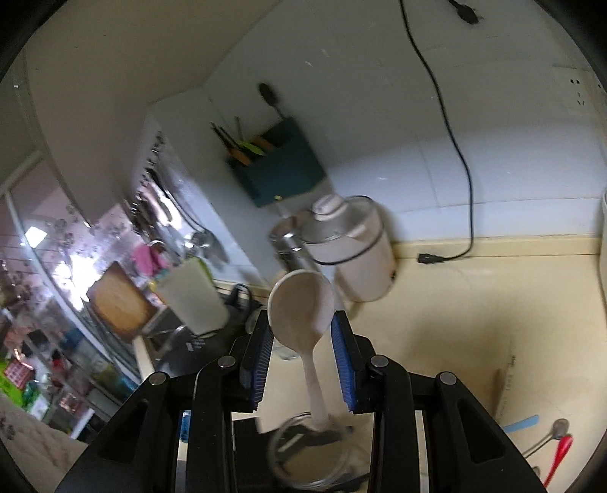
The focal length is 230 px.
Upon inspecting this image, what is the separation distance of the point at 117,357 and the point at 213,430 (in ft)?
5.33

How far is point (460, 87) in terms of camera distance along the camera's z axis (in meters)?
0.23

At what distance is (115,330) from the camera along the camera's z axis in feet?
3.36

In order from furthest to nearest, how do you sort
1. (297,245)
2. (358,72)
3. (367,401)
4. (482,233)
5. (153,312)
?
1. (153,312)
2. (297,245)
3. (482,233)
4. (358,72)
5. (367,401)

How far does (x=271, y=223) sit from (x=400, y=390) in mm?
639

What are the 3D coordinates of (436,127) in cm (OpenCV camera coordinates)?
(24.0, -22.9, 31.3)

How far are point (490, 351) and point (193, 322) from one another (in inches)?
23.69

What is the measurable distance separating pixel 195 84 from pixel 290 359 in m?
0.75

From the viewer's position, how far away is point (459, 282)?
1.261 ft

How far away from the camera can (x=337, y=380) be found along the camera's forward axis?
36.7 centimetres

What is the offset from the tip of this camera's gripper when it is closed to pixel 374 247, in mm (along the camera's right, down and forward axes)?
(140, -57, 295)

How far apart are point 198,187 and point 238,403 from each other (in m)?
0.57

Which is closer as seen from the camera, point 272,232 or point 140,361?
point 272,232

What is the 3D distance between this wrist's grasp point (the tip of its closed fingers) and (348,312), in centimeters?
38.9

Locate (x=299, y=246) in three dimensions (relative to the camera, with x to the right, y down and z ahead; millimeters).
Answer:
(0, -28, 551)

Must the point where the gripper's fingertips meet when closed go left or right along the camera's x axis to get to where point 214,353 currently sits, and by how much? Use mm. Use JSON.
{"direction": "left", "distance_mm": 181}

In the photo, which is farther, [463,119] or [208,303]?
[208,303]

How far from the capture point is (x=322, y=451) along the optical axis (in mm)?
264

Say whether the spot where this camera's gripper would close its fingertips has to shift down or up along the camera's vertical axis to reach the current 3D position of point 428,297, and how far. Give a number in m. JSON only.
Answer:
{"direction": "down", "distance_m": 0.040}

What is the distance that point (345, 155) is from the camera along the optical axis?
1.514ft

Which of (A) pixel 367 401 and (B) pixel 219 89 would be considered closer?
(A) pixel 367 401

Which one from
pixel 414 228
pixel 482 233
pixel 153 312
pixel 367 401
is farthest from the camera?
pixel 153 312

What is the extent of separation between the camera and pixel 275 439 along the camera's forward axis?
179 millimetres

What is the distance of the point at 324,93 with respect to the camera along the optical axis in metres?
0.38

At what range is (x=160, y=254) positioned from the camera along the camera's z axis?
0.83 metres

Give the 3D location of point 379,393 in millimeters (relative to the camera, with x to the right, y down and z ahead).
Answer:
(28, 47, 69)

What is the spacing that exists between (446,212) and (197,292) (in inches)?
22.53
